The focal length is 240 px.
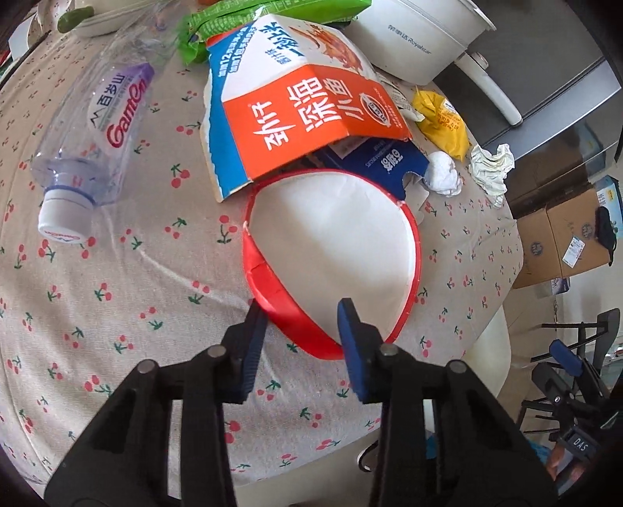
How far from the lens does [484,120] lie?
0.375 m

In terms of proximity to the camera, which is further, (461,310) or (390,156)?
(461,310)

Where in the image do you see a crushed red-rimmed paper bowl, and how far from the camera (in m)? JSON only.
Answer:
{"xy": [334, 249], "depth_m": 0.141}

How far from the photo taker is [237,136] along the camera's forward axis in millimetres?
116

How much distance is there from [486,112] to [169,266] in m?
0.640

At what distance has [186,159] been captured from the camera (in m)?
0.134

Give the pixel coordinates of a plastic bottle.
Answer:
[93,144]

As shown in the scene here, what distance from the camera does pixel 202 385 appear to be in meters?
0.060

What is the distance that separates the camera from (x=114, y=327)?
92 mm

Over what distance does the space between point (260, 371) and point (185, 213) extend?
9.7 cm

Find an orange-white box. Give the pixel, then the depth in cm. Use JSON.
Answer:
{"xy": [300, 105], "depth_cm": 10.7}

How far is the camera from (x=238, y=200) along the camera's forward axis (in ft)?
0.457

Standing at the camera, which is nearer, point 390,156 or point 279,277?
point 279,277

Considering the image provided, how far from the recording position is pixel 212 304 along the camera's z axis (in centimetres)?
11.7

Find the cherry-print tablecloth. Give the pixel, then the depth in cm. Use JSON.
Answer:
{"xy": [116, 312], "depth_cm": 9.5}

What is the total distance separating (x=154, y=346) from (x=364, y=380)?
0.102m

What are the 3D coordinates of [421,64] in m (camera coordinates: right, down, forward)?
(0.156, -0.236, 0.216)

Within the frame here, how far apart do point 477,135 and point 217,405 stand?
0.638 metres

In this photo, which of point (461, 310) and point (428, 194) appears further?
point (428, 194)

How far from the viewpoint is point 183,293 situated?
11.3 cm

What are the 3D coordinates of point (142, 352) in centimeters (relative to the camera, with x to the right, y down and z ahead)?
(-8.2, 5.5, 9.5)
